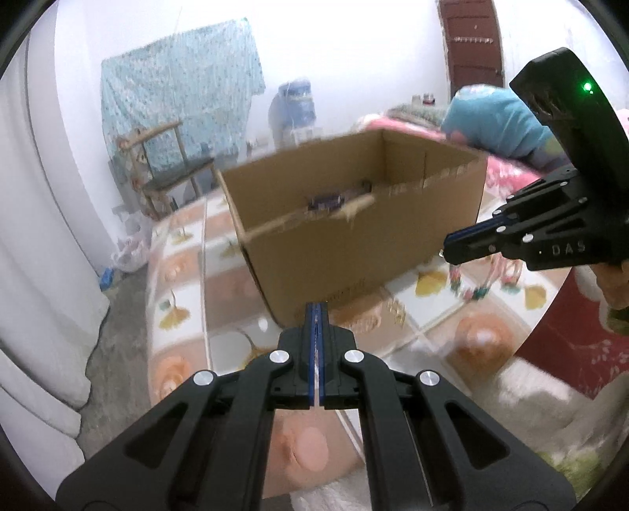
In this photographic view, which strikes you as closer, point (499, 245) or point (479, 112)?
point (499, 245)

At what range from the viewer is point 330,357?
0.265 feet

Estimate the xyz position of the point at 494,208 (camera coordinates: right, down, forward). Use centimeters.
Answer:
(30.0, -7.2, 32.4)

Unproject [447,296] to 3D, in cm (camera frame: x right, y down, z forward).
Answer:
(14.0, 4.9, 23.1)

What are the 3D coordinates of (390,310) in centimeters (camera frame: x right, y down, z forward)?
(7.5, 6.0, 23.3)

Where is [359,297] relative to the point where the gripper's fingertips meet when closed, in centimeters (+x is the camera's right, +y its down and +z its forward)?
(4.6, 1.5, 12.2)

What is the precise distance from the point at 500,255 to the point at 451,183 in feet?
0.437

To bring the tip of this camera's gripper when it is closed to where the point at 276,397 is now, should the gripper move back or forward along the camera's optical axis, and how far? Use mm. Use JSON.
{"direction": "back", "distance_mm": 63}

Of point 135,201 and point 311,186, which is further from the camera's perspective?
point 135,201

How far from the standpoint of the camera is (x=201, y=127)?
1.517m

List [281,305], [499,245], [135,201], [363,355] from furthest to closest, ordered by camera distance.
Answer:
[135,201] > [281,305] > [499,245] > [363,355]

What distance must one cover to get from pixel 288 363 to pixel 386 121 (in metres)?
0.852

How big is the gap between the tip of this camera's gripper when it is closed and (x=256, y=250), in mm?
65

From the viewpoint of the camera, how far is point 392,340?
0.673 ft

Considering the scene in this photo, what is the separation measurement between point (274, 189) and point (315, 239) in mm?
228

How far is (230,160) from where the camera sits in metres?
1.761

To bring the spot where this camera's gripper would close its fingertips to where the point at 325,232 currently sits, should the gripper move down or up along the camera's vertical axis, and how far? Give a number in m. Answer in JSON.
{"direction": "up", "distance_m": 0.049}

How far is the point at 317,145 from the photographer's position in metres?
0.370

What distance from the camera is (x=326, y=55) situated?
156.3cm

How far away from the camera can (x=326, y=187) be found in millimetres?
418

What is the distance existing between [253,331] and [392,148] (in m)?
0.372

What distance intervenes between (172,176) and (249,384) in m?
1.393

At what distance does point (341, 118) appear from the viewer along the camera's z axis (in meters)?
1.931

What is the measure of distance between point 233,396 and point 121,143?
1.819 meters

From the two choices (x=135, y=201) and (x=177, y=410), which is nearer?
(x=177, y=410)

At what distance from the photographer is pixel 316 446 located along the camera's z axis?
0.458 feet

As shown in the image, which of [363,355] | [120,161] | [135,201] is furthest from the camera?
[135,201]
